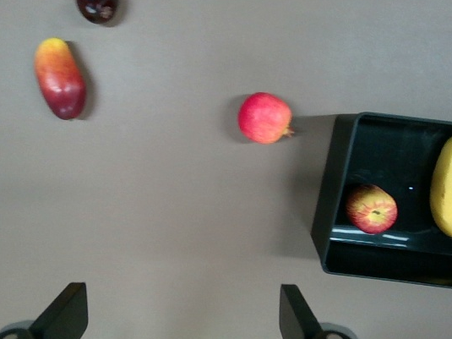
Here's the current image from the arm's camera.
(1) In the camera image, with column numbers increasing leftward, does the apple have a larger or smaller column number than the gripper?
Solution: smaller
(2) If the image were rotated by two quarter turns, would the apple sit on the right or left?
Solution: left
